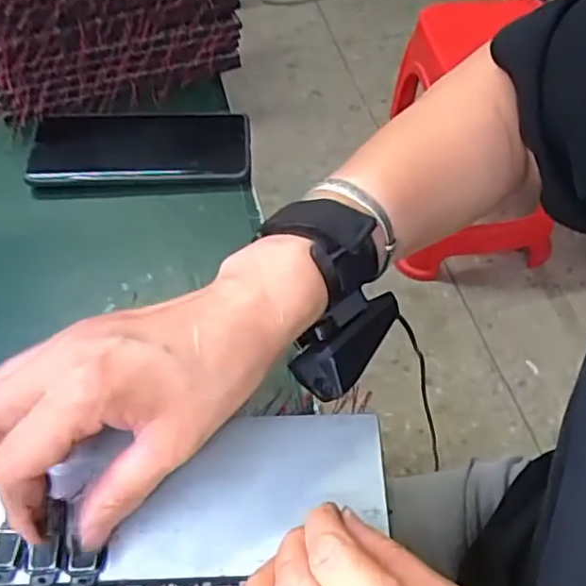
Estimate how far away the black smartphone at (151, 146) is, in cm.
47.7
